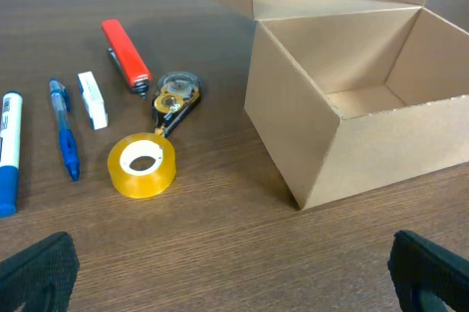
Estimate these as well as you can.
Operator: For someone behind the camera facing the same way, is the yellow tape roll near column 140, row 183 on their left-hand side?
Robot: yes
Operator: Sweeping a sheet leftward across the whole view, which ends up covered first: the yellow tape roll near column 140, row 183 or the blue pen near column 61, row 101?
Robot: the yellow tape roll
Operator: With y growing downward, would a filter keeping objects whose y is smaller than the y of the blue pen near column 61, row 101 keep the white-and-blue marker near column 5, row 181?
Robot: no
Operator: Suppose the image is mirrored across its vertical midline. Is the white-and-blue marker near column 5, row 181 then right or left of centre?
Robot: right
